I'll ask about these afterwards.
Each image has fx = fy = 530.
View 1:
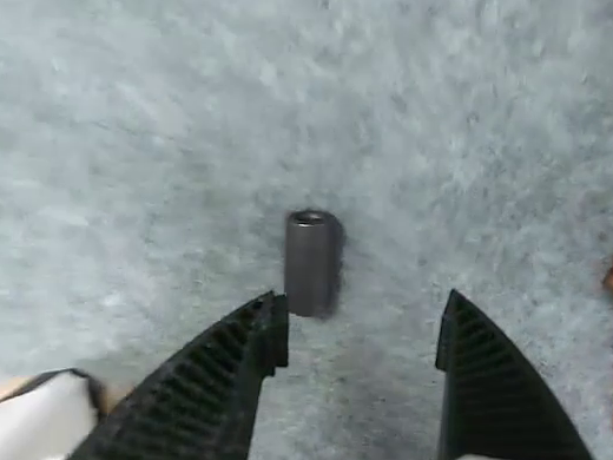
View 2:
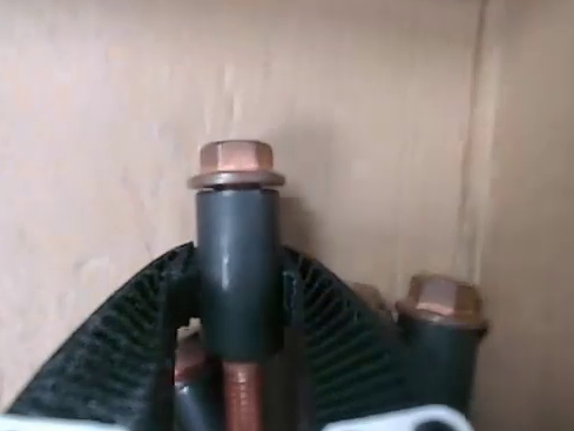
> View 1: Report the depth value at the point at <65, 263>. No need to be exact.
Roughly 8 inches
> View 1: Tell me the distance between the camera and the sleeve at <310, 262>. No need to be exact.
Roughly 7 inches
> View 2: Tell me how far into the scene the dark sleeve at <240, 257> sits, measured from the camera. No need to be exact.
Roughly 5 inches
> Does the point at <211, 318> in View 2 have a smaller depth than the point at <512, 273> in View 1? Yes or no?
Yes
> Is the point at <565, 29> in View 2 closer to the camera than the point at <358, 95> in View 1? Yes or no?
Yes
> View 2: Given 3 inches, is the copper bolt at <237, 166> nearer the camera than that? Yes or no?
No
